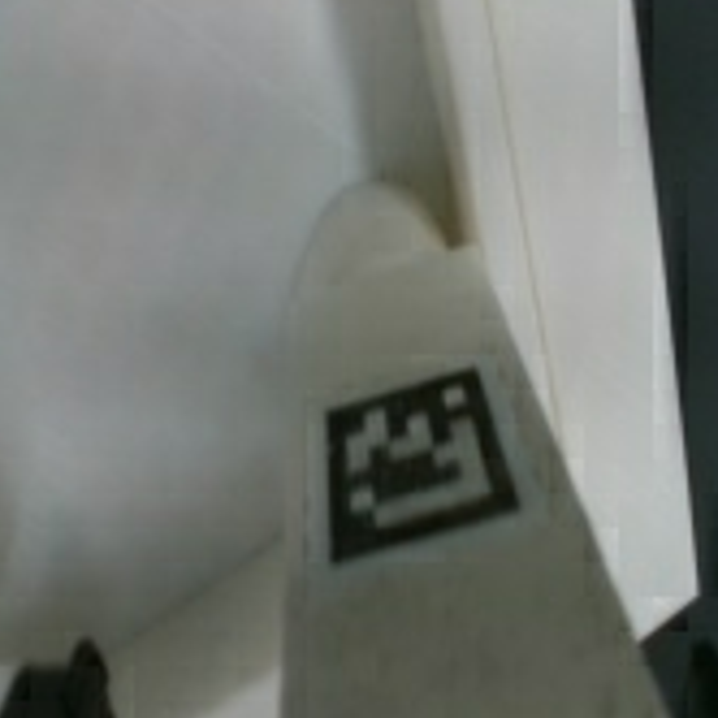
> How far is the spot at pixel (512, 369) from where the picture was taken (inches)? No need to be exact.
3 inches
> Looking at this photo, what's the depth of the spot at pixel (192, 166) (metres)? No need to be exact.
0.13 metres
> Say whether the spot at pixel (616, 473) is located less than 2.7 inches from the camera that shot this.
no
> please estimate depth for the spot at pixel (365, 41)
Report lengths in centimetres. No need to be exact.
13 centimetres
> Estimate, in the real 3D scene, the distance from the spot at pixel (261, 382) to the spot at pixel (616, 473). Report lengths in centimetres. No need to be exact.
7 centimetres
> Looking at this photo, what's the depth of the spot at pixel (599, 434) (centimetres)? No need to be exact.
12 centimetres
